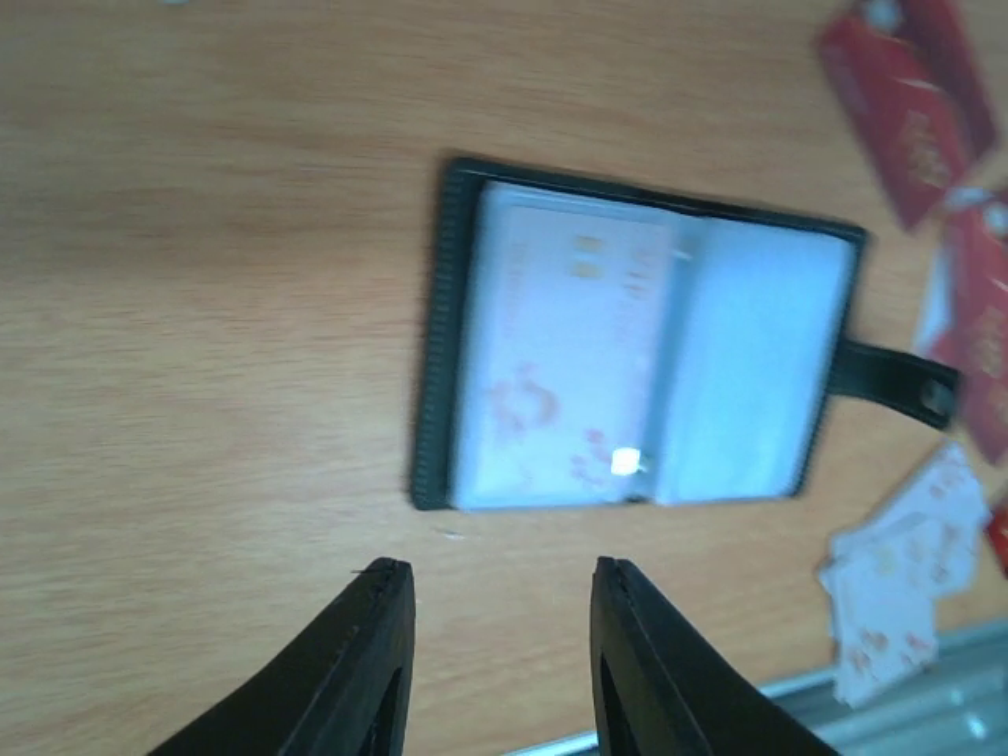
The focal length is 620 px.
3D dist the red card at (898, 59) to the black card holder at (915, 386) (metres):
0.111
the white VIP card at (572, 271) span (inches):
3.7
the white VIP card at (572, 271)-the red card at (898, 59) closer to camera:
white VIP card
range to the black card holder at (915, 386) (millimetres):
208
